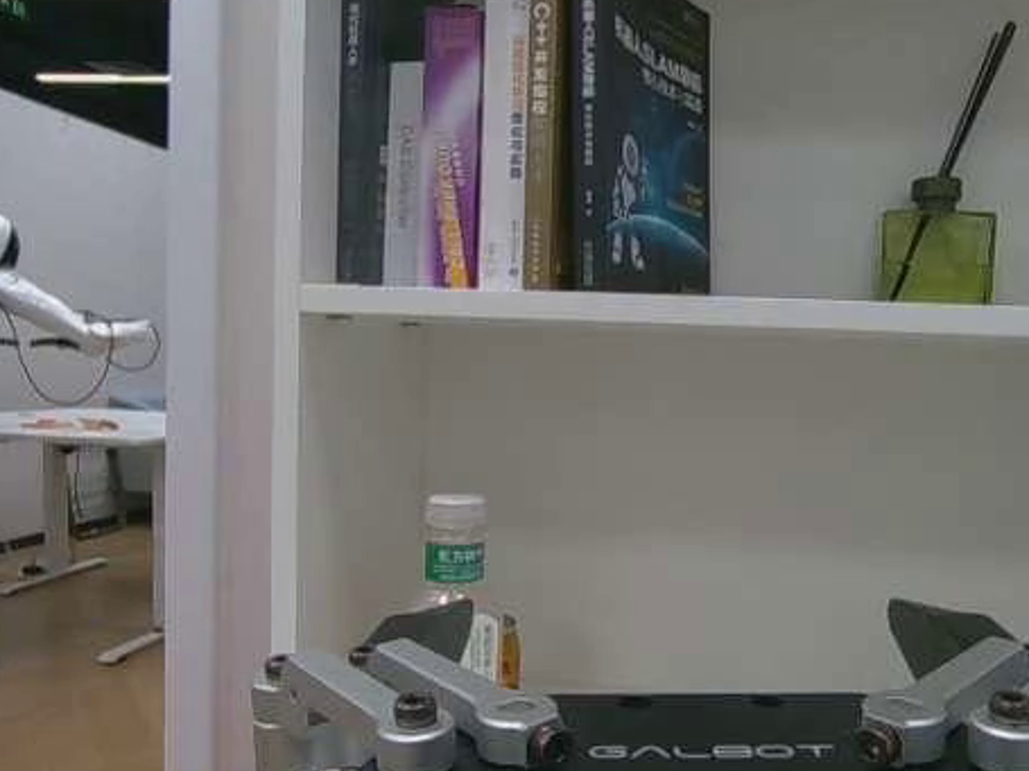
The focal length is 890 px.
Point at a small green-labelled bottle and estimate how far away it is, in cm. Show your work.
Position in the image: (937, 247)
Edges: (880, 235), (993, 242)
Size in the image = √((993 - 880)² + (242 - 235)²) = 113 px
Actual size ≈ 9.0 cm
Depth = focal length × actual size / size in the image = 890 × 9.0 / 113 = 70.9 cm
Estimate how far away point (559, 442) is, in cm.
81.2
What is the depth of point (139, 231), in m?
5.13
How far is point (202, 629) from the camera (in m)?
0.87
